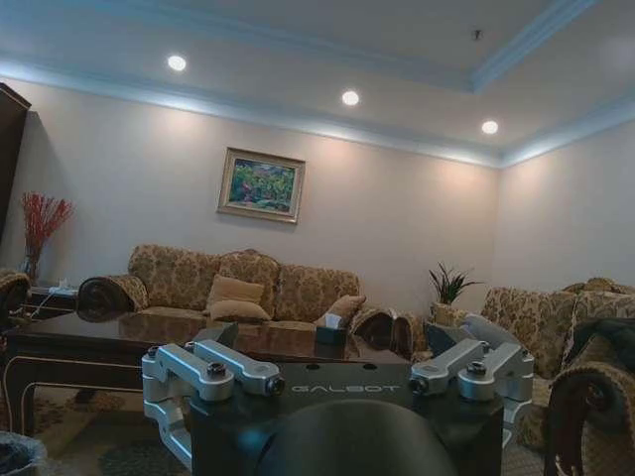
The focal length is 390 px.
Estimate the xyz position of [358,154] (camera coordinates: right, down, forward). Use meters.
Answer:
(0.485, -0.916, 4.090)

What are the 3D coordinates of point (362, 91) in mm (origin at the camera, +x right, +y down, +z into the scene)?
(452, -1348, 3492)

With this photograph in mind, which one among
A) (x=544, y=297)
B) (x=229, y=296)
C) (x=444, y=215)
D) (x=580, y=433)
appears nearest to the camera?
(x=580, y=433)

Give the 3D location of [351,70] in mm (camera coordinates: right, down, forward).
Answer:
(323, -1403, 3186)

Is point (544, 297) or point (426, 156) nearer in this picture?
point (544, 297)

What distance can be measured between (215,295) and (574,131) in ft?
11.278

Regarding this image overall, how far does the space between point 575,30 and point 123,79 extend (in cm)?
370.1

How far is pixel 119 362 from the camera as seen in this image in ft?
5.030

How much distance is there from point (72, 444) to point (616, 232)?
11.934ft

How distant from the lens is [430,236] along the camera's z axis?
415.3cm

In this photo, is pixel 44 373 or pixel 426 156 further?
pixel 426 156

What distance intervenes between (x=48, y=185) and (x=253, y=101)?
2.062 metres

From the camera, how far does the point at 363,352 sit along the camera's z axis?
1967 millimetres

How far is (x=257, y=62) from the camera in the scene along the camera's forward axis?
3.232 meters

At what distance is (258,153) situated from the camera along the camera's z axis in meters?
3.866

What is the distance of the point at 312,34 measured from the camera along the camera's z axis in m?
2.904

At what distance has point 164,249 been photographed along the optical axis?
3393 millimetres

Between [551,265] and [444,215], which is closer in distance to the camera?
[551,265]

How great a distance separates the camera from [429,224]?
4163 millimetres

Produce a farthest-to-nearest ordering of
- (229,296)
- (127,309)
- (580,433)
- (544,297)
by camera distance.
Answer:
(229,296), (127,309), (544,297), (580,433)

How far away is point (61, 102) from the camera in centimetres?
359.3

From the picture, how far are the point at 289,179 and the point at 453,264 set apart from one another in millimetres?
1971

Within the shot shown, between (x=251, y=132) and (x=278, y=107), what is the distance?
379 mm
